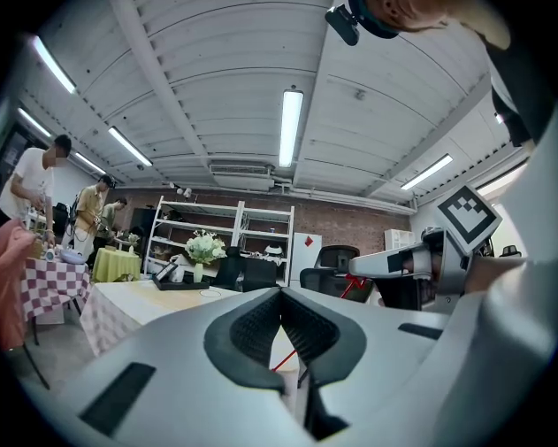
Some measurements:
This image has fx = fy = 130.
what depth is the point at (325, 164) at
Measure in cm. 241 centimetres
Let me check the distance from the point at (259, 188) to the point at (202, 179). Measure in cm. 158 centimetres
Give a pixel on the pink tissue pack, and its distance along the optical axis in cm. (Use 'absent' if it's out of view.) absent
